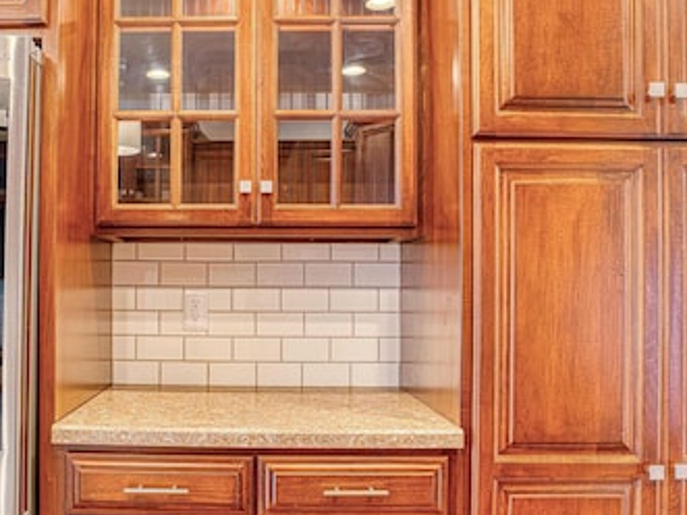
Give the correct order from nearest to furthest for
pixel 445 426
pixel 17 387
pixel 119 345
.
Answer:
pixel 17 387 < pixel 445 426 < pixel 119 345

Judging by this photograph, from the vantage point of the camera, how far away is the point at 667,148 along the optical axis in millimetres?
1734

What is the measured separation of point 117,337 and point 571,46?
59.3 inches

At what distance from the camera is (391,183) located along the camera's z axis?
196cm

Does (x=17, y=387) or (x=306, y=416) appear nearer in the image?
(x=17, y=387)

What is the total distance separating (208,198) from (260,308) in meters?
0.48

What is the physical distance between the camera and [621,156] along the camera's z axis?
1712mm

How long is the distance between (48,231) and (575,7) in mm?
1310

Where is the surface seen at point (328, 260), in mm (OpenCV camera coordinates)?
(-54, 12, 2260)

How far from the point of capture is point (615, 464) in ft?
5.42

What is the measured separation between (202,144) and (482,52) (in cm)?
75

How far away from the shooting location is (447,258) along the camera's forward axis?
5.81 ft

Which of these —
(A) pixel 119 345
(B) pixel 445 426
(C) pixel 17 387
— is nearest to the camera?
(C) pixel 17 387

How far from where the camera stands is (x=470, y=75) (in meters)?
1.69

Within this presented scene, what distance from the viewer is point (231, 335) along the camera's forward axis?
7.23 feet

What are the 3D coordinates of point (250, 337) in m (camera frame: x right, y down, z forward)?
(-0.30, 0.26, 2.21)

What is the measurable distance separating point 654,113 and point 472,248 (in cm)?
51

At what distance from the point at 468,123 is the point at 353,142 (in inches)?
14.9

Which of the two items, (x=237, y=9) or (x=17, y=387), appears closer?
(x=17, y=387)

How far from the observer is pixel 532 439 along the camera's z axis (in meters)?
1.63

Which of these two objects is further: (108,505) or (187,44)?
(187,44)

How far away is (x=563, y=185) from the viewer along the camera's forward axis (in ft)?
5.54

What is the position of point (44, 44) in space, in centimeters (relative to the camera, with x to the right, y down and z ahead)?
(-70, -50, 155)
